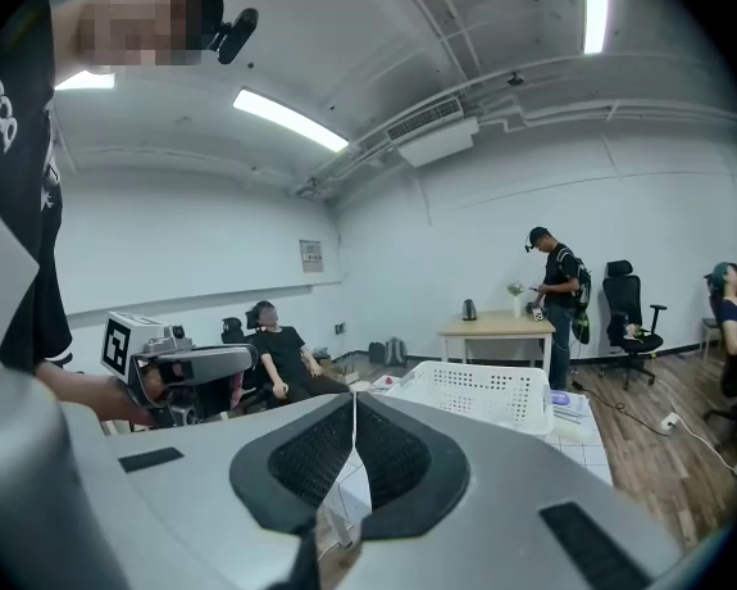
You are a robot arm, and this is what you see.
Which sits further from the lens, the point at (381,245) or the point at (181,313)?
The more distant is the point at (381,245).
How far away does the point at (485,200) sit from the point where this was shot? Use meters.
I'd say 2.20 metres.
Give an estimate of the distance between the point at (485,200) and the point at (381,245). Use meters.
Close to 1.67 metres.
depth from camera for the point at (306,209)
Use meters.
Around 3.17 metres.
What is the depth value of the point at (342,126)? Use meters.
I'd estimate 2.10 metres.
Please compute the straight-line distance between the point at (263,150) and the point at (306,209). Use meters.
My estimate is 1.25 metres.
